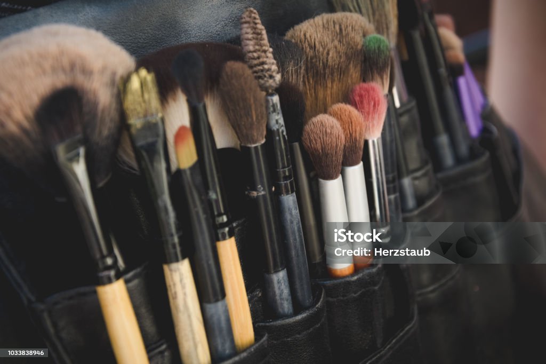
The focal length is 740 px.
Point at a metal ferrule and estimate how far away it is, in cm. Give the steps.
Pixel: (86, 207)
Edge pixels: (65, 141), (110, 282)
Size in the image = √((110 - 65)² + (282 - 141)²) = 148 px
Physical size ≈ 5.0 cm
Distance from the camera = focal length × physical size / size in the image = 740 × 5.0 / 148 = 25.0 cm
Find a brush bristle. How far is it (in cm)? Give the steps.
Pixel: (330, 57)
Edge pixels: (316, 114), (340, 13)
Size in the image = √((340 - 316)² + (114 - 13)²) = 104 px
Physical size ≈ 4.3 cm
Distance from the camera = focal length × physical size / size in the image = 740 × 4.3 / 104 = 30.6 cm
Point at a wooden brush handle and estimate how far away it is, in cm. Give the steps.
Pixel: (235, 294)
Edge pixels: (226, 240), (246, 347)
Size in the image = √((246 - 226)² + (347 - 240)²) = 109 px
Physical size ≈ 4.0 cm
Distance from the camera = focal length × physical size / size in the image = 740 × 4.0 / 109 = 27.2 cm
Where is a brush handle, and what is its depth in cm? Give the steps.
Pixel: (306, 206)
Edge pixels: (294, 143), (317, 262)
Size in the image = √((317 - 294)² + (262 - 143)²) = 121 px
Physical size ≈ 4.9 cm
Distance from the camera = focal length × physical size / size in the image = 740 × 4.9 / 121 = 30.0 cm
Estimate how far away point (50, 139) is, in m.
0.24
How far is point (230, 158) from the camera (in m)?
0.29
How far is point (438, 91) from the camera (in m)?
0.37
